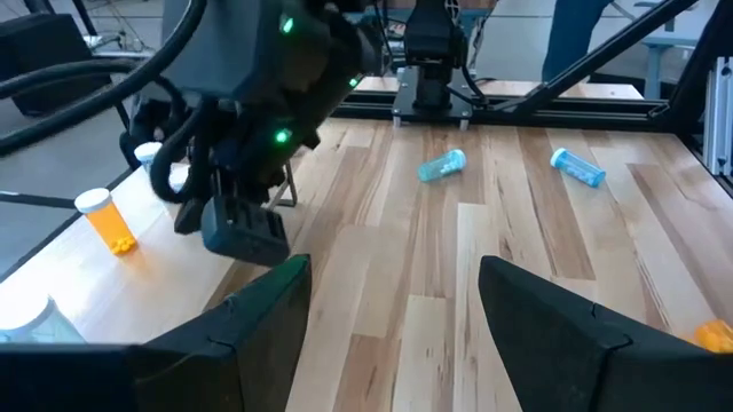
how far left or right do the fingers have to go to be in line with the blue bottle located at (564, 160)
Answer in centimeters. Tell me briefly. Should be 24.2 centimetres right.
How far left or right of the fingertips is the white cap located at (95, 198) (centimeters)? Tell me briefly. 24.6 centimetres left.
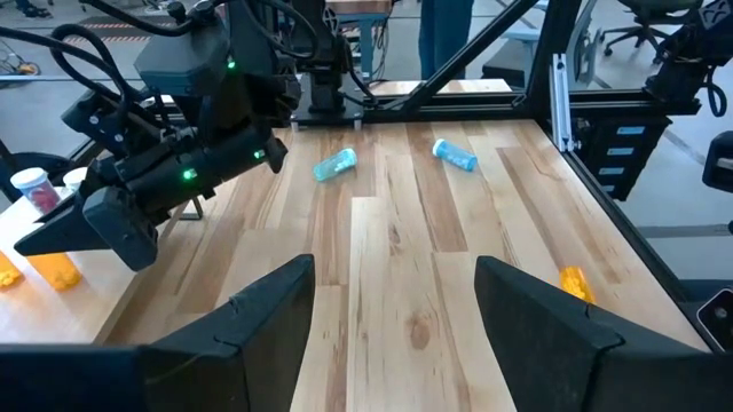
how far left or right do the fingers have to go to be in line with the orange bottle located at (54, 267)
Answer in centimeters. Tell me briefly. Should be 28.4 centimetres left.
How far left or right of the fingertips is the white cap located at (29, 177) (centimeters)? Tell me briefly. 34.1 centimetres left.
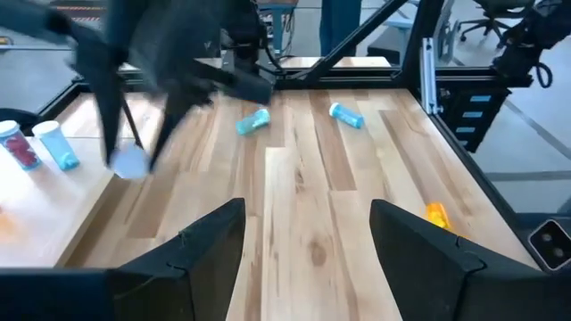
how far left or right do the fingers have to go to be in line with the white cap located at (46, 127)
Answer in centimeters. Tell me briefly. Should be 30.1 centimetres left.
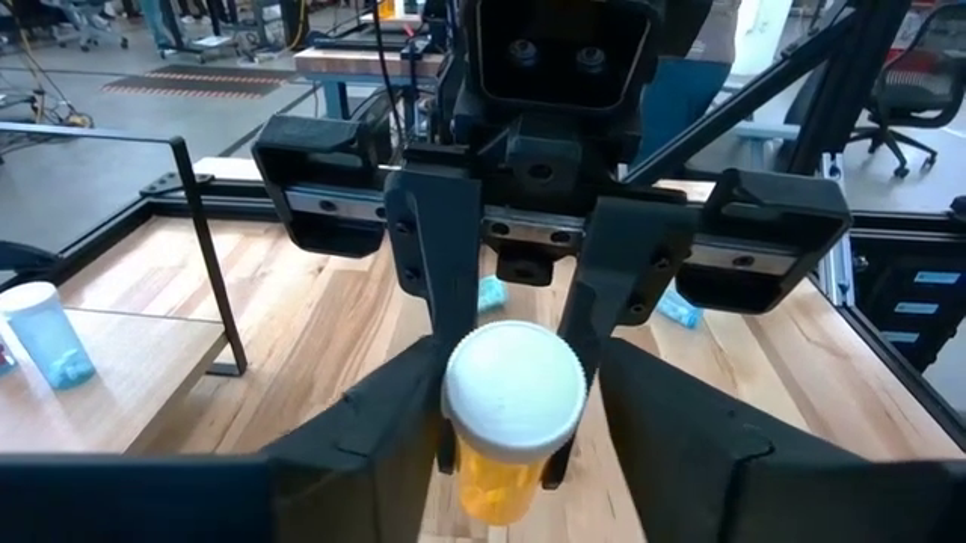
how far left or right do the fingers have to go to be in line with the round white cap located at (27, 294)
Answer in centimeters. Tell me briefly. Should be 26.2 centimetres left.
